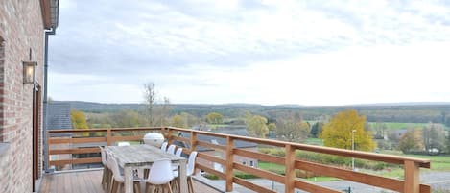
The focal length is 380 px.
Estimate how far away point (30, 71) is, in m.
3.596
